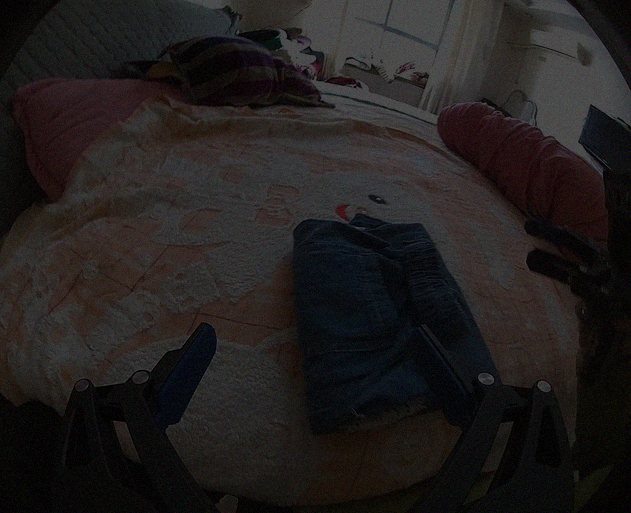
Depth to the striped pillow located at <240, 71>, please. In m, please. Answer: 0.503
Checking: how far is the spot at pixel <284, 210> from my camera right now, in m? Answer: 0.320
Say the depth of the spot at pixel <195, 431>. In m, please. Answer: 0.125
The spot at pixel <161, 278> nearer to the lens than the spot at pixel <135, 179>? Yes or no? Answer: Yes.
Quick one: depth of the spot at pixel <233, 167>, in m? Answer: 0.377
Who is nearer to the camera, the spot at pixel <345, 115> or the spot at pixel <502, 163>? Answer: spot at pixel <502, 163>
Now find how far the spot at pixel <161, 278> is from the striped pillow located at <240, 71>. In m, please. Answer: 0.624
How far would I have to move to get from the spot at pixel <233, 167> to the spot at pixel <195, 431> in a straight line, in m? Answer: 0.380
